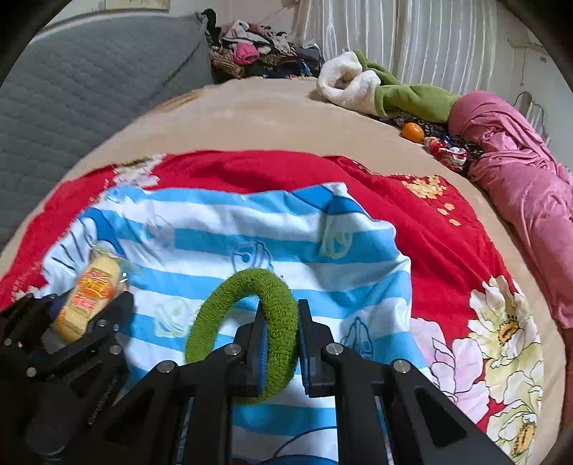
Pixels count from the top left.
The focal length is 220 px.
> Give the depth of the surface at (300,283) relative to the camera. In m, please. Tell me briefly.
In this image, the depth of the surface at (300,283) is roughly 0.174m.
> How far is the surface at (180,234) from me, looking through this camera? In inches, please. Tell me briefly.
The z-distance from the camera to the surface at (180,234) is 6.7in.
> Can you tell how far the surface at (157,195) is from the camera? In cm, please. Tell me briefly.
The surface at (157,195) lies at roughly 17.6cm from the camera.
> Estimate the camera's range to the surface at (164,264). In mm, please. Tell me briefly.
The surface at (164,264) has a depth from the camera of 180mm.
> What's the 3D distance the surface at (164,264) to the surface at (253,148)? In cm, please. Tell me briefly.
Measured point to point, the surface at (164,264) and the surface at (253,148) are 25.5cm apart.
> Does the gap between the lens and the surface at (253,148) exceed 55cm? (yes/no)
No.
